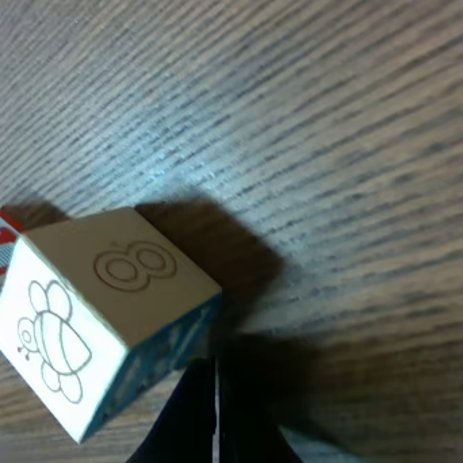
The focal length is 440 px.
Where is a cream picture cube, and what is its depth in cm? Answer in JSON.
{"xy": [108, 299], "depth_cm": 7.6}
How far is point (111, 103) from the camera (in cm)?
10.2
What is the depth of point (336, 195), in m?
0.08
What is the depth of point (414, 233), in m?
0.07
